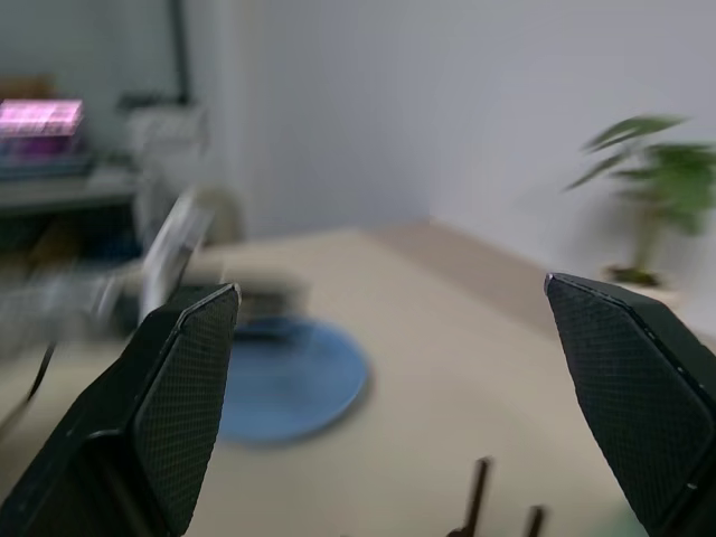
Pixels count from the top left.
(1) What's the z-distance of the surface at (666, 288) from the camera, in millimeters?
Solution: 540 mm
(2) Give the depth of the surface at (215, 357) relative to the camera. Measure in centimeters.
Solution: 8.5 cm
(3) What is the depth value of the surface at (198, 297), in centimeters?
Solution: 8.4 cm
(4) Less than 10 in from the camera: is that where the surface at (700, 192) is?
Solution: No
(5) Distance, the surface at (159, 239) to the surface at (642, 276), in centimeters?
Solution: 56.5 cm
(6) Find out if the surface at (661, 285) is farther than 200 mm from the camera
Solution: Yes
